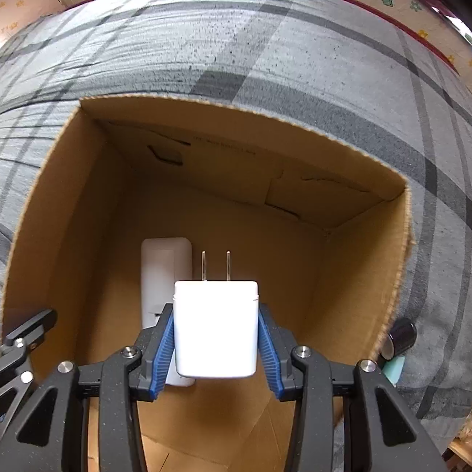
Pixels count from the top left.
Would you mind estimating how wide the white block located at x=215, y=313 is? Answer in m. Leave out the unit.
0.040
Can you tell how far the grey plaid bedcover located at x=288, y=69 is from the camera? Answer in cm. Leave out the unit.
21.2
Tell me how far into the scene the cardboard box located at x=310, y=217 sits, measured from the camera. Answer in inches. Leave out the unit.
7.0
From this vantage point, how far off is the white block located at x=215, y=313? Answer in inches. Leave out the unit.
4.0
